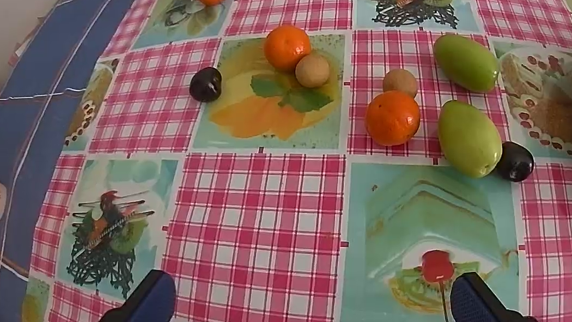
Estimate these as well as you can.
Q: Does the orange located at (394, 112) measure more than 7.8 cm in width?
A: nope
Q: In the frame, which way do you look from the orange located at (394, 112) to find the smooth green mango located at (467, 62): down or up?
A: up
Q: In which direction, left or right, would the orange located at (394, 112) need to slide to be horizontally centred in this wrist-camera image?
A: left
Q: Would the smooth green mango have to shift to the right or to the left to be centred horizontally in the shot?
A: left
